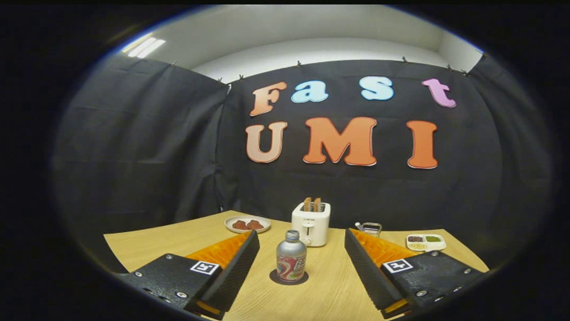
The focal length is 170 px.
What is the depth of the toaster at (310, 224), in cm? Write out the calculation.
Physical size ≈ 13.1 cm
Opposite edges: (291, 224), (329, 224)
Size in pixels = 329 − 291 = 38 px
Depth = focal length × physical size / size in pixels = 170 × 13.1 / 38 = 58.6 cm
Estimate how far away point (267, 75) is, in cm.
100.6
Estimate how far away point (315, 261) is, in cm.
49.5
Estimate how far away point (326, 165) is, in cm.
86.9
